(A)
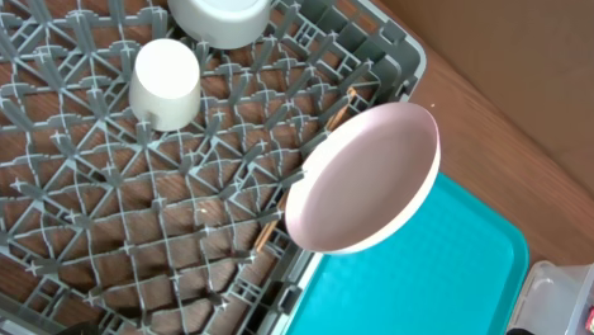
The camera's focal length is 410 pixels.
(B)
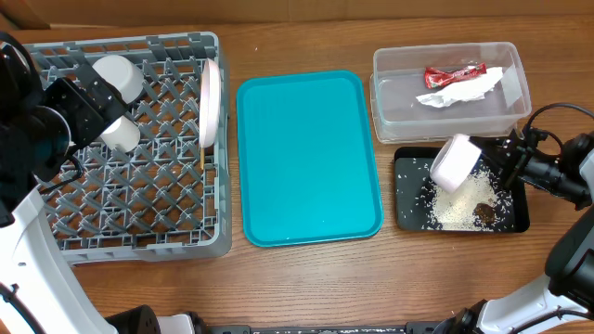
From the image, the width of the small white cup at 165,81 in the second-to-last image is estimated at 0.064 metres.
